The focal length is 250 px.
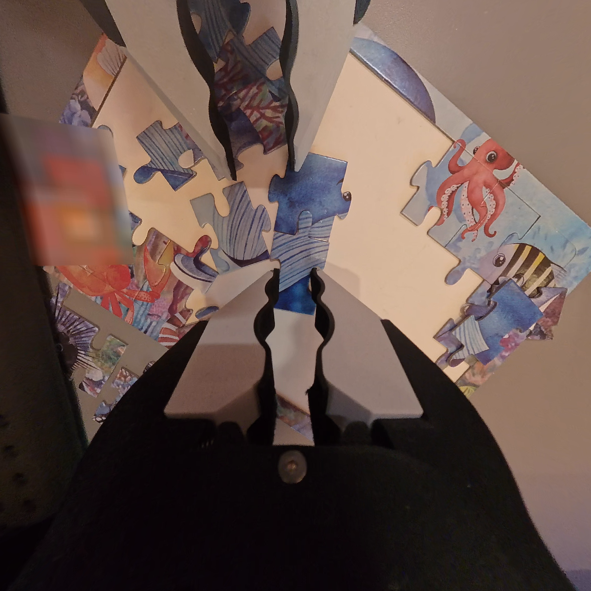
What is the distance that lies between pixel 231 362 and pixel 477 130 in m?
0.173

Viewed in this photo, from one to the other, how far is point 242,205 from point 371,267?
85 mm

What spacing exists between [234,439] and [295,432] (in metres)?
0.131

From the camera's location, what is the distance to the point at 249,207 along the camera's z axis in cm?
14.4

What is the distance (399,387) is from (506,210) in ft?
0.459

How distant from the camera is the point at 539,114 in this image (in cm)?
13.4

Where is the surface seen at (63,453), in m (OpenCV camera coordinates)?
(-0.153, 0.104, 0.163)

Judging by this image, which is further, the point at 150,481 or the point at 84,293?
the point at 84,293

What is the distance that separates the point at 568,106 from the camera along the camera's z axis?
0.133 meters

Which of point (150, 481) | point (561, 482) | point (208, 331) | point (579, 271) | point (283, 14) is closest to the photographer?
point (150, 481)

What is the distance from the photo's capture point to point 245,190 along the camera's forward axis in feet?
0.465

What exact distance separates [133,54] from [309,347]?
0.149 metres

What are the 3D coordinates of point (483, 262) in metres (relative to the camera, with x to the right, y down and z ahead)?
(0.113, -0.020, 0.149)

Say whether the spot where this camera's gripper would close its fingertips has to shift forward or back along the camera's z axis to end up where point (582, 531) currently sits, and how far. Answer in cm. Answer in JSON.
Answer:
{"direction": "forward", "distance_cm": 3.5}

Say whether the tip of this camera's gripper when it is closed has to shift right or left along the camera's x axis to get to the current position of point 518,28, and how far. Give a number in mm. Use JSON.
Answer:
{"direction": "right", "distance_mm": 113}

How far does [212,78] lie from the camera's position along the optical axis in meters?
0.093

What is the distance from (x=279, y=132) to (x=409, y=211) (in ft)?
0.280

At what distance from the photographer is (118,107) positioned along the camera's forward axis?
0.134 metres

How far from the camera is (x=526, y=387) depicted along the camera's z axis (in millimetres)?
165

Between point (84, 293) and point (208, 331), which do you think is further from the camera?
point (84, 293)

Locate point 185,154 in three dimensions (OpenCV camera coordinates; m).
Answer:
(-0.061, -0.077, 0.137)

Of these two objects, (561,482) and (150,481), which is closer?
(150,481)

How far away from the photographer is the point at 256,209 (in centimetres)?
14.4

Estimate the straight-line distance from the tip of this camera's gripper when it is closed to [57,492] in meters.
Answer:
0.220

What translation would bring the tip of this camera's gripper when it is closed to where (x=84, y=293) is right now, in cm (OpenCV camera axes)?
(-13.2, 1.4, 0.2)

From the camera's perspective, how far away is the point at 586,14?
12.5 cm

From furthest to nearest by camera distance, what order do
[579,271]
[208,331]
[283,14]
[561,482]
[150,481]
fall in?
[561,482], [579,271], [283,14], [208,331], [150,481]
